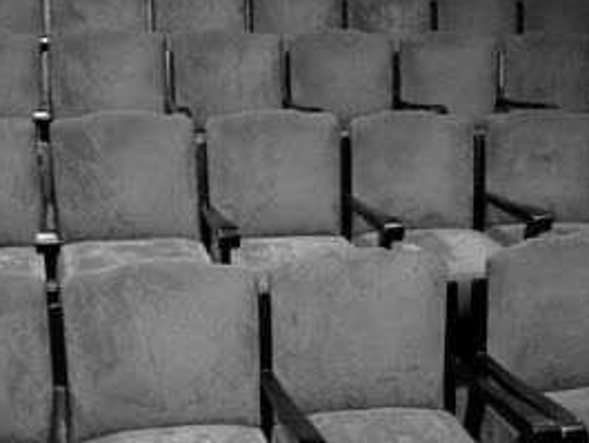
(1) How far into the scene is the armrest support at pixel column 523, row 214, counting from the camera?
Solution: 4.06 metres.
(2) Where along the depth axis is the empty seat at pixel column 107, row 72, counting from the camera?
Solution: 4.66 metres.
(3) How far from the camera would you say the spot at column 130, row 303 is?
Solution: 3.21 metres.
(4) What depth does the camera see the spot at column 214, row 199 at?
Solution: 4.11 metres.
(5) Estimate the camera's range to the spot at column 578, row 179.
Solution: 4.39 metres.
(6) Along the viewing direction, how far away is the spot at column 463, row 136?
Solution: 4.26 metres.
